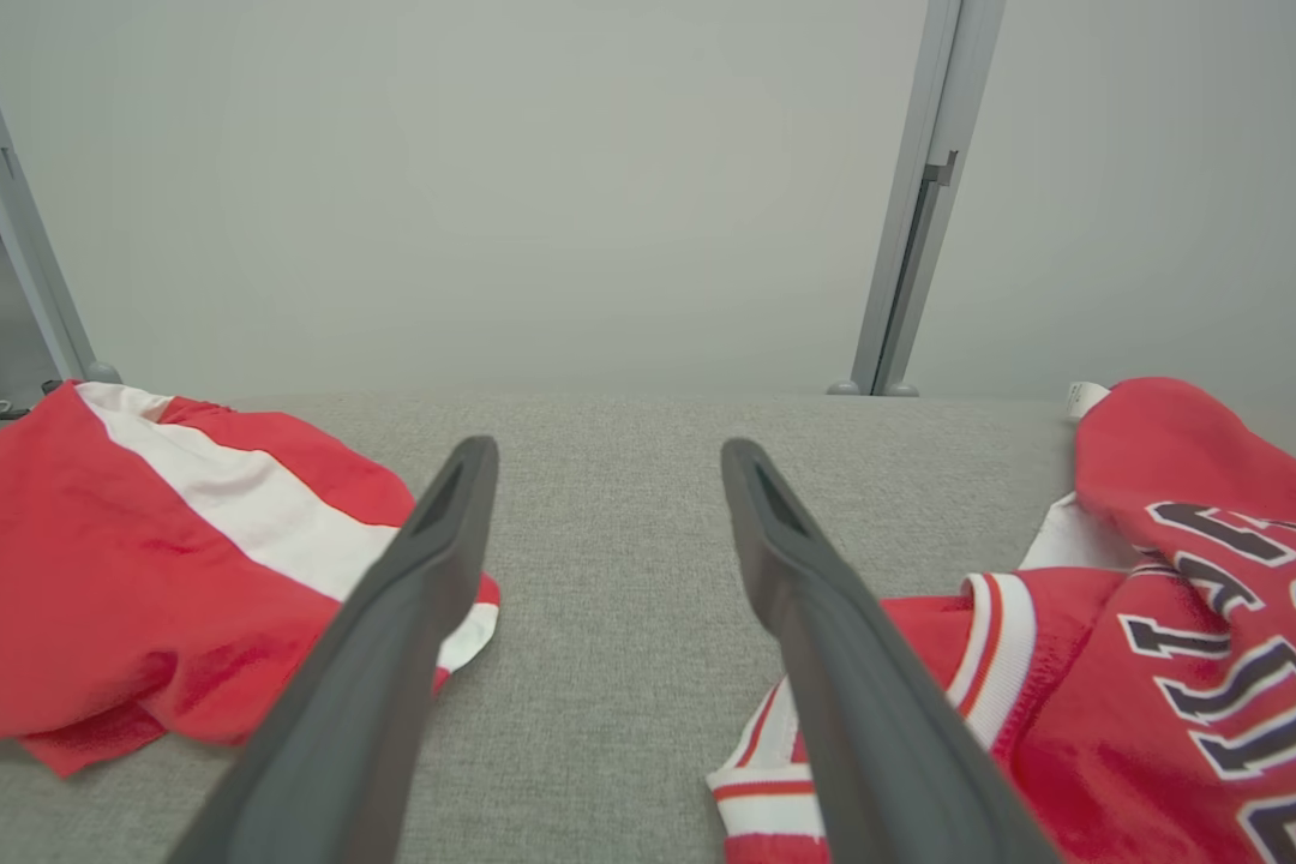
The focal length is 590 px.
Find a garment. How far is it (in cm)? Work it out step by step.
Pixel: (166, 532)
Endpoints: (14, 736), (242, 412)
Apparent span = √((242 - 14)² + (736 - 412)²) = 396 px
True span ≈ 15.3 cm
Depth = focal length × true span / apparent span = 590 × 15.3 / 396 = 22.8 cm
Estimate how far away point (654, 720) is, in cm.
19.2
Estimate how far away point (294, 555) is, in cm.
24.2
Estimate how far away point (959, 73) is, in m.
0.55
